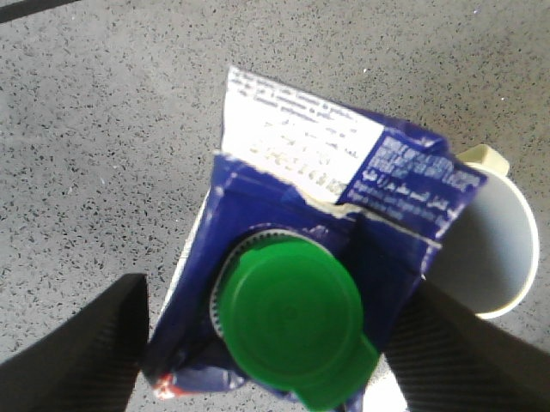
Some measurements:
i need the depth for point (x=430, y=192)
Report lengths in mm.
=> Estimated at 107 mm.
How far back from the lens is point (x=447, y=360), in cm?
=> 8.3 cm or so.
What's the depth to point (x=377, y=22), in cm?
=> Roughly 35.8 cm.
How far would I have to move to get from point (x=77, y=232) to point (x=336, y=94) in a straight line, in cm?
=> Estimated: 21.4 cm.
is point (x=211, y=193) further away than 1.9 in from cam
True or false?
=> True.
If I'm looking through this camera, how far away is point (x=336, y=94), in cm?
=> It's 33.8 cm away.
